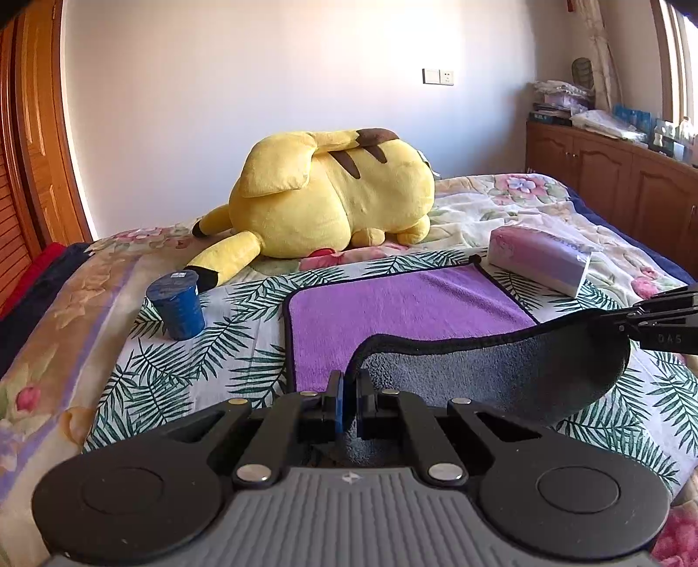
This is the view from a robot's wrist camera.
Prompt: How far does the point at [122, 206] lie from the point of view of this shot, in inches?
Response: The depth is 52.0 inches.

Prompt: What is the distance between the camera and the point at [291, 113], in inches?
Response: Depth: 51.0 inches.

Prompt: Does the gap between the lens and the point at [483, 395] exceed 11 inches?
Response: no

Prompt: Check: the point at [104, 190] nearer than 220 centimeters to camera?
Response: yes

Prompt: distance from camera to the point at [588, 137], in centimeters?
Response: Its depth is about 107.1 centimeters.

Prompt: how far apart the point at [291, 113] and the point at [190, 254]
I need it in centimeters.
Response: Best guess: 103.9 centimeters.

